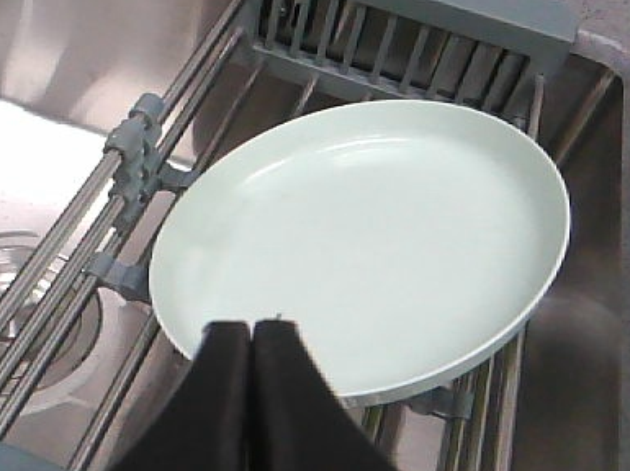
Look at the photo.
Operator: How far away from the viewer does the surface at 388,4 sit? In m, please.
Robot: Approximately 0.46 metres.
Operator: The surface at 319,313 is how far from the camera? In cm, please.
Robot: Approximately 36 centimetres.
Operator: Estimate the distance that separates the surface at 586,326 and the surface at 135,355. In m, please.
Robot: Approximately 0.19 metres.
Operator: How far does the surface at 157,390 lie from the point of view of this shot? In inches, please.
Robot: Approximately 15 inches.
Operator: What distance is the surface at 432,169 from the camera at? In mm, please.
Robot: Approximately 405 millimetres.
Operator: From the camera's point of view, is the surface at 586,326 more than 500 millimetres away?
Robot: No.
